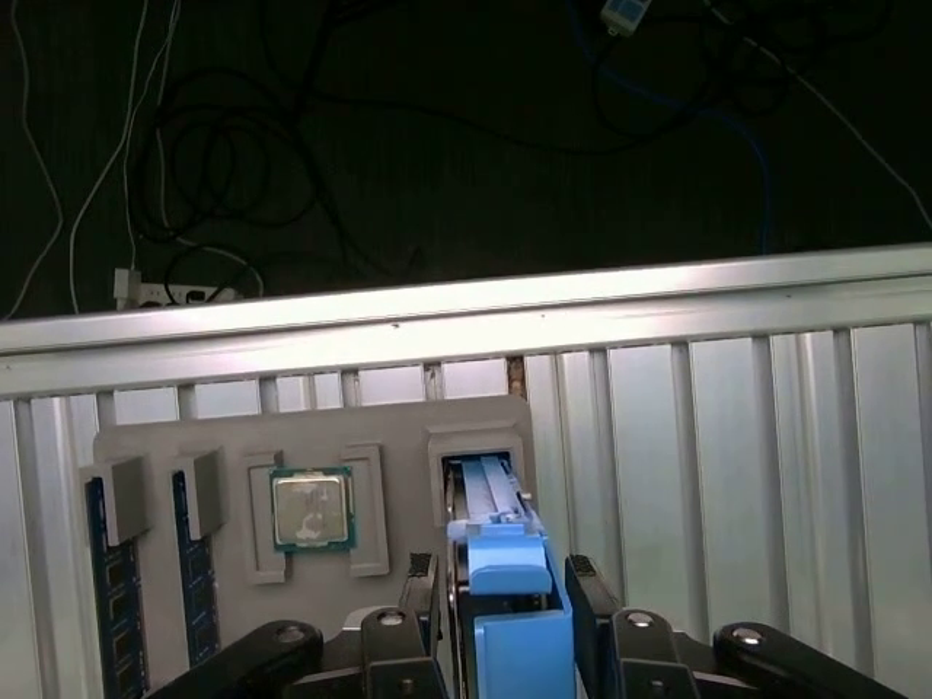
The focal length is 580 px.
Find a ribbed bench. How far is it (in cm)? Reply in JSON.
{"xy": [728, 482], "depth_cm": 28.0}
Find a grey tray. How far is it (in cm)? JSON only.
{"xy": [366, 428], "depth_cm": 27.1}
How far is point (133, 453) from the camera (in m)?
0.269
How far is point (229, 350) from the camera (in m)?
0.278
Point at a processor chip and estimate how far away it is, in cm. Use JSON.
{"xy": [309, 510], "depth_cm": 25.9}
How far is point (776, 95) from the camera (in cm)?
111.7
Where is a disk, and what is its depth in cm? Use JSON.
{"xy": [517, 647], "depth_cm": 11.9}
